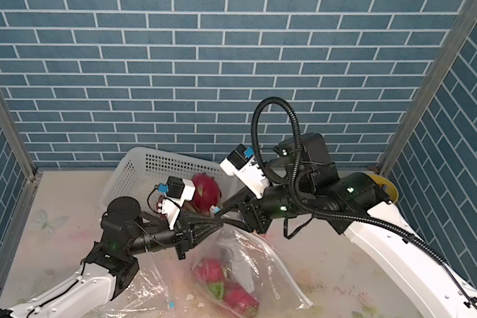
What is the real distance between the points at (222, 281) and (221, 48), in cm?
58.1
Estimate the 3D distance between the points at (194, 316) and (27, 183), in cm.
75.2
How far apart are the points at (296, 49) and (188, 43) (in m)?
0.278
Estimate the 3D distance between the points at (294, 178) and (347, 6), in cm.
56.8
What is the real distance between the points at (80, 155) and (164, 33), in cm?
51.5
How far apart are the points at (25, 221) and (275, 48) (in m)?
0.858
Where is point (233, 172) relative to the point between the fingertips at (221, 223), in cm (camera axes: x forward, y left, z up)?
-9.9, -1.4, 9.2
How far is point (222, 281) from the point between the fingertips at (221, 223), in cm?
16.8
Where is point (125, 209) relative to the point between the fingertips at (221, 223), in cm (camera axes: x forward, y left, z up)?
-10.0, 17.0, 2.9
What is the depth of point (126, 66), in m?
0.988
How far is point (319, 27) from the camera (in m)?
0.907
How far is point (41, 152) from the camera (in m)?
1.224
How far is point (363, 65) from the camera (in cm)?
97.5
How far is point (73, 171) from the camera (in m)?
1.274
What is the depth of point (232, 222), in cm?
67.4
